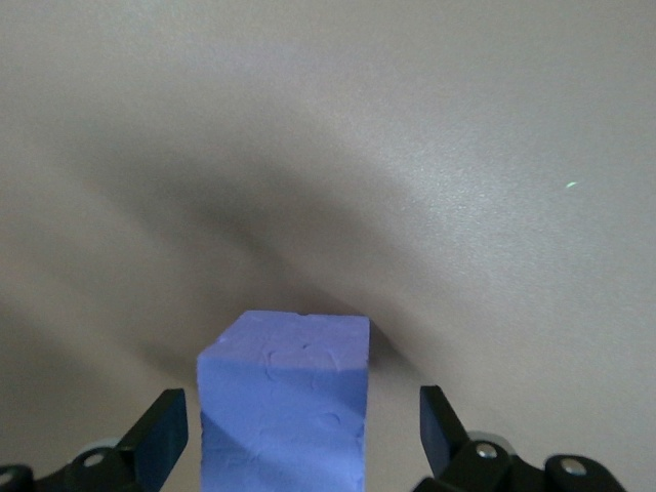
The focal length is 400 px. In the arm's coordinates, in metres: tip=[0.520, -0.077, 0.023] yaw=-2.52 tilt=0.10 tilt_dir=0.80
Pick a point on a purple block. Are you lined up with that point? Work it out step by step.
Purple block: at (286, 401)
Spot straight below the gripper: (304, 392)
Error right in the image ≈ -0.001 m
Error up in the image ≈ 0.014 m, ignoring height (the point only appears below the landing spot because of the viewpoint)
Image right, in the arm's axes = (cos(yaw), sin(yaw)) = (cos(-2.52), sin(-2.52)) = (-0.813, -0.582)
Image up, in the arm's axes = (-sin(yaw), cos(yaw)) = (0.582, -0.813)
Move = error right × image right + error up × image up = -0.001 × (-0.813, -0.582) + 0.014 × (0.582, -0.813) = (0.009, -0.011) m
Goal = tip + move = (0.520, -0.077) + (0.009, -0.011) = (0.529, -0.088) m
Distance to move = √(0.009² + (-0.011)²) = 0.014 m
Lined up (within 0.02 m)? 0.014 < 0.02, so yes
